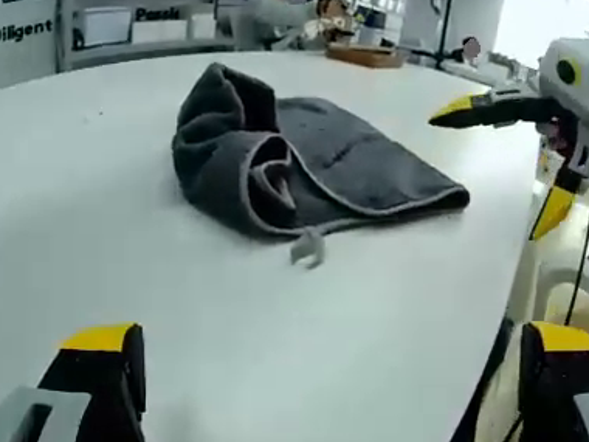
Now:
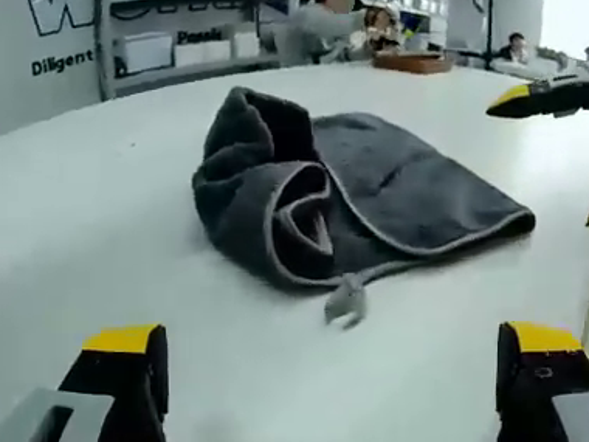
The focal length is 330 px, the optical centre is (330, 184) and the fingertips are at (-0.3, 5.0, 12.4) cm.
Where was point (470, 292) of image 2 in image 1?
[414, 249]
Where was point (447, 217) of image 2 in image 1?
[392, 187]
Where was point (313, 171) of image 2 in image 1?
[277, 141]
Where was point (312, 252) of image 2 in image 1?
[280, 205]
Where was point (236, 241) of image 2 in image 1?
[211, 195]
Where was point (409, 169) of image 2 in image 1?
[359, 148]
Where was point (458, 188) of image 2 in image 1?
[402, 166]
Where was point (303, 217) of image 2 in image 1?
[271, 178]
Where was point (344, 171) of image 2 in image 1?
[302, 145]
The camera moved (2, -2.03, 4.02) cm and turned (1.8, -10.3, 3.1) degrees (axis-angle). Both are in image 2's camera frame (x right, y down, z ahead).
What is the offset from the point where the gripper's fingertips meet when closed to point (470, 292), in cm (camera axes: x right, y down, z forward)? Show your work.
Match in image 1: (414, 249)
Lens distortion: too large to triangulate
Estimated depth ≈ 21.1 cm
Right of the camera ≈ 10.0 cm
Down from the camera ≈ 7.7 cm
Offset = (right, down, depth) - fingertips = (10.0, 7.7, 21.1) - (-0.3, 5.0, 12.4) = (10.3, 2.7, 8.7) cm
If I closed now, would that point be between the fingertips? no
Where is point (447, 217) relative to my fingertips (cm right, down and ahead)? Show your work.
Match in image 1: (392, 187)
Lens distortion: too large to triangulate
Estimated depth ≈ 27.4 cm
Right of the camera ≈ 10.2 cm
Down from the camera ≈ 2.9 cm
Offset = (right, down, depth) - fingertips = (10.2, 2.9, 27.4) - (-0.3, 5.0, 12.4) = (10.5, -2.1, 15.0) cm
If I closed now, would that point be between the fingertips? no
